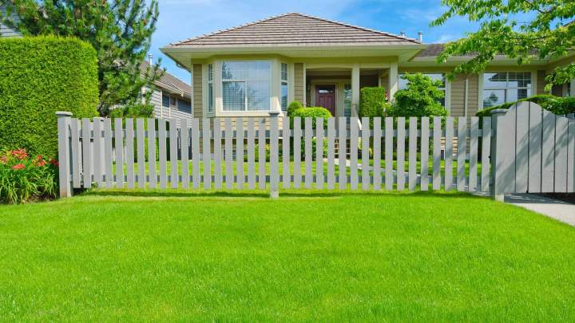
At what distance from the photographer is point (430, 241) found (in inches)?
144

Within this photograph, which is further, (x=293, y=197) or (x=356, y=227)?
(x=293, y=197)

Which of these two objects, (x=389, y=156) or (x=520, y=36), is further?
(x=520, y=36)

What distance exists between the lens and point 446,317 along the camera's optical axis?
88.5 inches

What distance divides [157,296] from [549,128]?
5.67 metres

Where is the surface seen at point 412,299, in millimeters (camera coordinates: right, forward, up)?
(787, 2494, -870)

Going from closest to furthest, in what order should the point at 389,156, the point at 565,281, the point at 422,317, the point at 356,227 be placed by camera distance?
the point at 422,317 < the point at 565,281 < the point at 356,227 < the point at 389,156

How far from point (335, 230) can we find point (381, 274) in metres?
1.14

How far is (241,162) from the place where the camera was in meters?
6.17

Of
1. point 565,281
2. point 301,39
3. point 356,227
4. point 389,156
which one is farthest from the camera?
point 301,39

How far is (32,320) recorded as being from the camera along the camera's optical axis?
2.24 meters

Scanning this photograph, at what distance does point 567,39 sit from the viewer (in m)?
7.16

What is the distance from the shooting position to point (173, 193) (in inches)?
261

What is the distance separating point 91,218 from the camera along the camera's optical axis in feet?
15.0

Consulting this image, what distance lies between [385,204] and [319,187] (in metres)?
1.35

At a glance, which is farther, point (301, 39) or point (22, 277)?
point (301, 39)

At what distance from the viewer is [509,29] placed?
755 cm

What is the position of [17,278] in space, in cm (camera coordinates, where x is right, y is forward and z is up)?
(-196, 287, -85)

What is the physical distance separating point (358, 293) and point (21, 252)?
291 cm

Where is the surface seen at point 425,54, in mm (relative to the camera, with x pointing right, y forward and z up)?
(5931, 17047, 4608)

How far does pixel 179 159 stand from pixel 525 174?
11.9 m

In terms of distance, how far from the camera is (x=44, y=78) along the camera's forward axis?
22.0 feet

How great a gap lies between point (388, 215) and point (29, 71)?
20.6 ft
